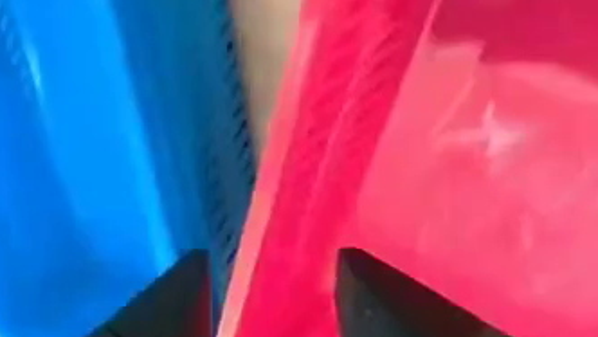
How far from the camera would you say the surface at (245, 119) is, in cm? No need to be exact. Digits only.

21

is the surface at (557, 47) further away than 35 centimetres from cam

No

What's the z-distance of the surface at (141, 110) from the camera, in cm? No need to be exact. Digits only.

14

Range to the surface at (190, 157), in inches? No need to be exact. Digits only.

6

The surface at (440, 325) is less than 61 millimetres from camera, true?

No

